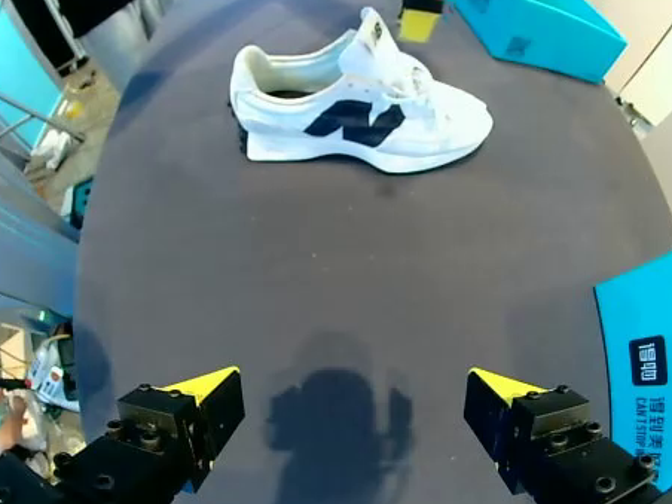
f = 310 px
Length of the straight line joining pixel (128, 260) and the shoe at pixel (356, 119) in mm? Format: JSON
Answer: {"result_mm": 292}
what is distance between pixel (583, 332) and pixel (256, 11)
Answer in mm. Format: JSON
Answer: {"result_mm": 748}
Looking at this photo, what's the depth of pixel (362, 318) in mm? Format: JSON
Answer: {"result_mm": 286}
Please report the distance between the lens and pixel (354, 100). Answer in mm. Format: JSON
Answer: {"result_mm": 259}
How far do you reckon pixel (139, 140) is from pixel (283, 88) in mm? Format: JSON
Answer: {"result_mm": 226}
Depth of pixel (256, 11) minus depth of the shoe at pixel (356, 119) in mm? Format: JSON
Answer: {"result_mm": 190}
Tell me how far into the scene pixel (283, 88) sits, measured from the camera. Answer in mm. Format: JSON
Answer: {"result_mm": 318}
